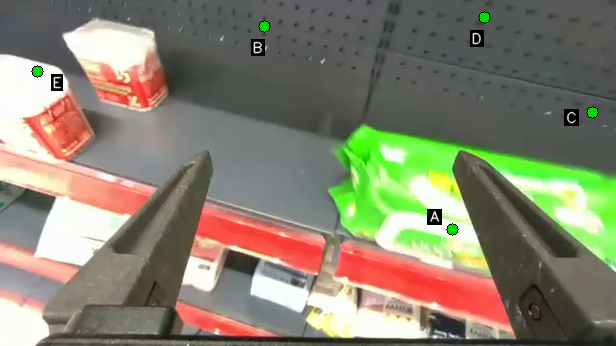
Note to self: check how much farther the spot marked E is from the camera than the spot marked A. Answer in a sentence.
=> Along the viewing axis, the spot marked E lies beyond the spot marked A by 76 mm.
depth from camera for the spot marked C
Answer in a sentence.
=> From the viewpoint of this photo, the spot marked C is 452 mm away.
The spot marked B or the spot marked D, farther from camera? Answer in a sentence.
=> Ranking the spot marked B and the spot marked D by depth, the farther comes out as the spot marked B.
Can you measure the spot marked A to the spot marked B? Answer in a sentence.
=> The spot marked A and the spot marked B are 403 mm apart.
